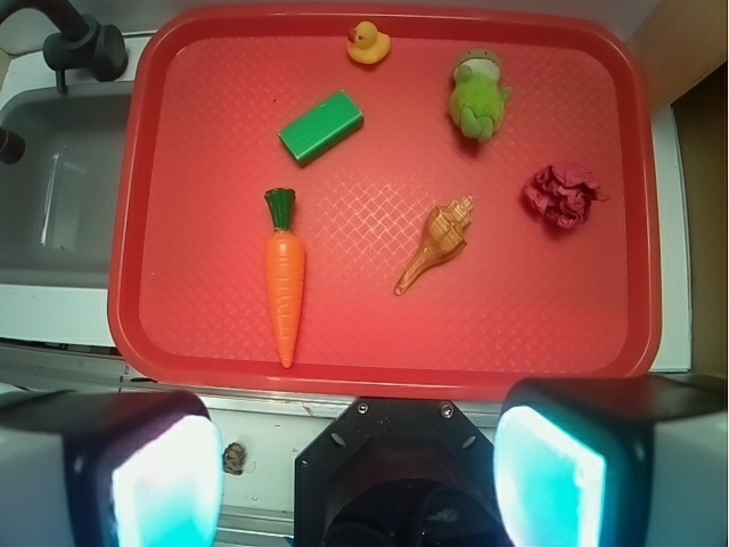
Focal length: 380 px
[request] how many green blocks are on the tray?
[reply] just one
[request] Tell me the distance from the camera to the green plush animal at pixel (x=480, y=98).
[reply] The green plush animal at pixel (x=480, y=98) sits about 9.6 inches away.
[request] Tell me how far into the scene the yellow duck at pixel (x=366, y=42) sits, measured from the camera.
[reply] Its depth is about 10.6 inches.
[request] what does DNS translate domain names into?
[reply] IP addresses
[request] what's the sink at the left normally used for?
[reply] washing things
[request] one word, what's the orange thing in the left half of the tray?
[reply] carrot
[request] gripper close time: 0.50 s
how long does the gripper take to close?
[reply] 0.50 s
[request] Range to the spot at pixel (x=445, y=280)?
[reply] 10.3 inches, roughly.
